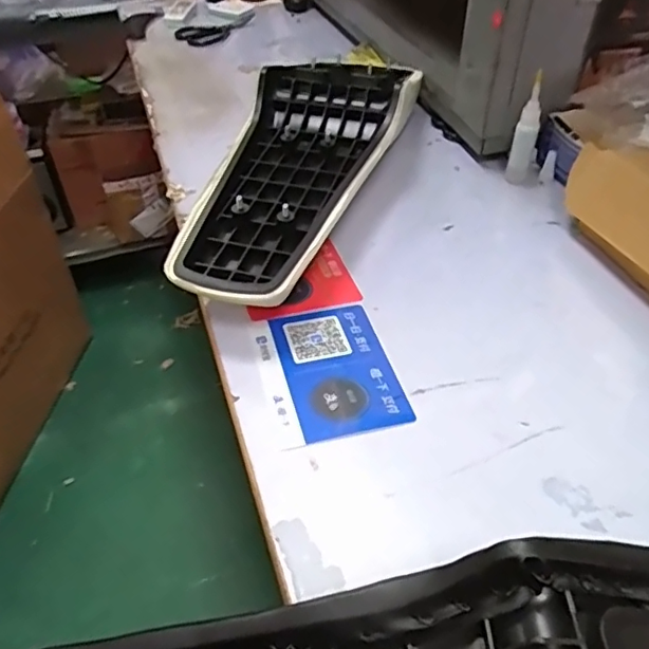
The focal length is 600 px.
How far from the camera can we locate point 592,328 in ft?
1.98

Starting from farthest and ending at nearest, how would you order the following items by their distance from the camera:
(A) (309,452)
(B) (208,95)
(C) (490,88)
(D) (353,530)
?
(B) (208,95) > (C) (490,88) > (A) (309,452) > (D) (353,530)

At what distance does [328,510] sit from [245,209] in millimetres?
331

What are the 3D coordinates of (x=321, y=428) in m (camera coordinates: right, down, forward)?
(-0.002, 0.088, 0.504)

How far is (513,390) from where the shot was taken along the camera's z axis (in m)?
0.54

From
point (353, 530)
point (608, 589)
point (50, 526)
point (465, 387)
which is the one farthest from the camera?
point (50, 526)

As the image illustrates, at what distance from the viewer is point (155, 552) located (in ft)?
4.22

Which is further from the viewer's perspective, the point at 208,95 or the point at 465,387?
the point at 208,95

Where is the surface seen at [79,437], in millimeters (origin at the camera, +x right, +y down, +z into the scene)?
(-587, 270, 1433)

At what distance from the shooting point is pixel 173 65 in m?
1.19

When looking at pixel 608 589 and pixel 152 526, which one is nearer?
pixel 608 589

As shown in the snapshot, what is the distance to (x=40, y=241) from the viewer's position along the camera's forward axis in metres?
1.47

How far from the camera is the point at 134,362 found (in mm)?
1637

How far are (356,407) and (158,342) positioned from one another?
49.74 inches

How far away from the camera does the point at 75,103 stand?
1766 mm

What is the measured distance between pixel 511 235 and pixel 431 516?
41.2 centimetres

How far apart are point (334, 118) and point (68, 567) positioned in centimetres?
107.3

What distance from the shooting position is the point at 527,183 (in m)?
0.82

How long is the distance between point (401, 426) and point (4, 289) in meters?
1.16

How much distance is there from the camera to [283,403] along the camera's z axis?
52.4 centimetres

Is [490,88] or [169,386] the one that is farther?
[169,386]

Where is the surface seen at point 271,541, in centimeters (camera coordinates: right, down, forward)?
(-3.8, 15.6, 42.8)
